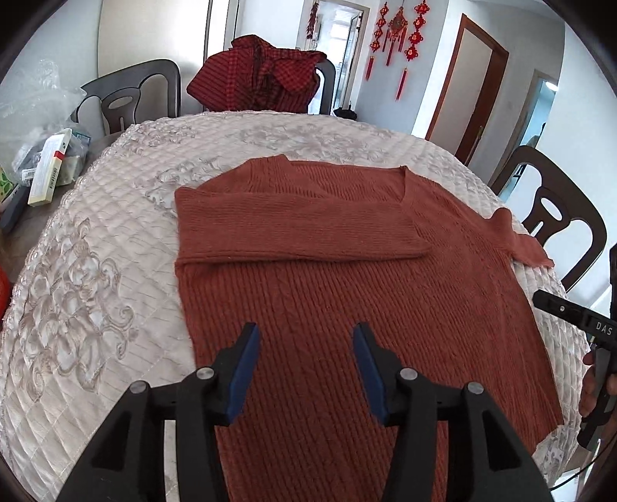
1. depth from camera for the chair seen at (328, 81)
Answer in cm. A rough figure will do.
about 63 cm
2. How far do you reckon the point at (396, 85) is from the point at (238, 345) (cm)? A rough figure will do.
about 292 cm
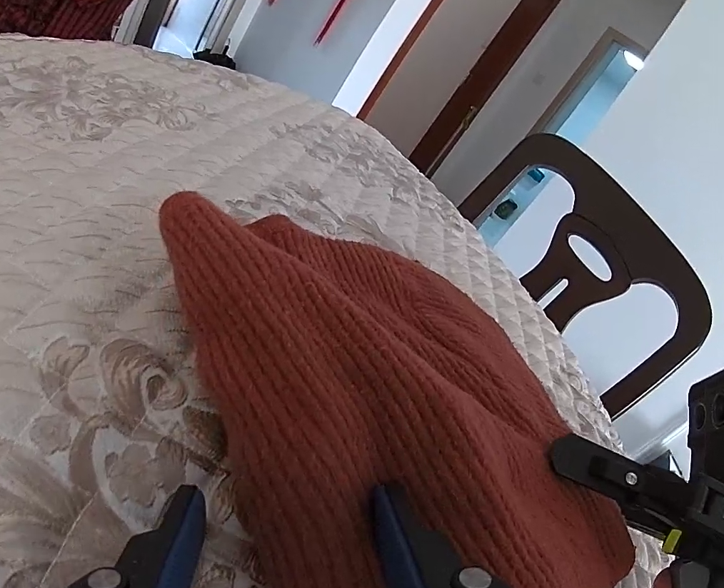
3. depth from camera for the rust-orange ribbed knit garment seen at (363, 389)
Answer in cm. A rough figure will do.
about 13 cm
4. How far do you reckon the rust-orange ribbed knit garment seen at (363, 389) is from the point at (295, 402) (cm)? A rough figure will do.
about 2 cm
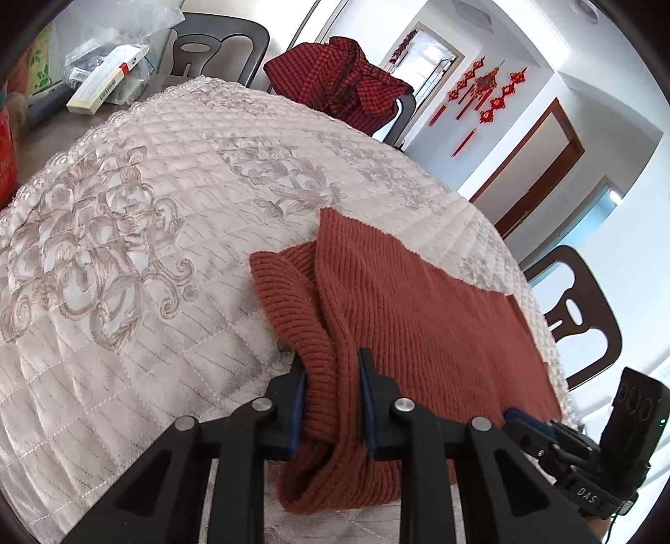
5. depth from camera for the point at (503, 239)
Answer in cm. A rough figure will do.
about 254 cm
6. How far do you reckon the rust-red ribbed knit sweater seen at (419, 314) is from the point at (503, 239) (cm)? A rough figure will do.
about 316 cm
